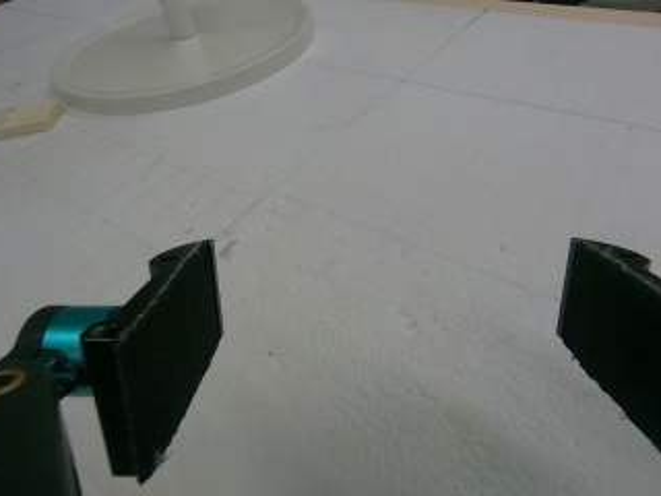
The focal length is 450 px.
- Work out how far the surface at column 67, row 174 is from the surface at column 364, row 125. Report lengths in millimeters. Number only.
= 166
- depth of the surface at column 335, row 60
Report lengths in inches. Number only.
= 12.5
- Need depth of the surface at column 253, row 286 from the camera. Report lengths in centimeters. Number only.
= 17.4
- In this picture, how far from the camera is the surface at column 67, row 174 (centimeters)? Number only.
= 25.0
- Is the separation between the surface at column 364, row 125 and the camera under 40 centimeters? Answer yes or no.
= yes
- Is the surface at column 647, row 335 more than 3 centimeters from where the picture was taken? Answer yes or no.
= yes
